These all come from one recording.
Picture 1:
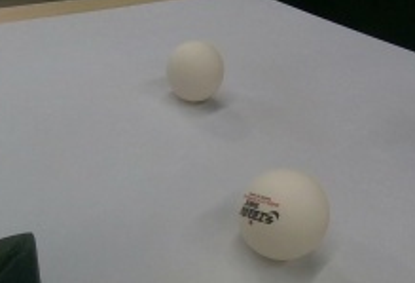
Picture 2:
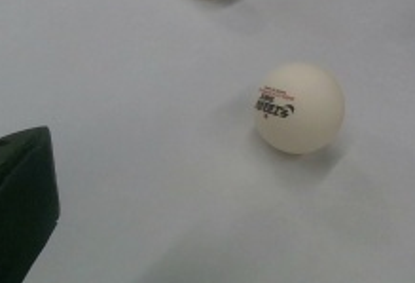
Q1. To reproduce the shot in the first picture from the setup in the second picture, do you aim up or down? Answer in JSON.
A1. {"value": "up"}

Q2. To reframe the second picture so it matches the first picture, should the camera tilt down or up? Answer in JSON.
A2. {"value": "up"}

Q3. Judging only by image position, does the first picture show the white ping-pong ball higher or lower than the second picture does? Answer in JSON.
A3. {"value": "lower"}

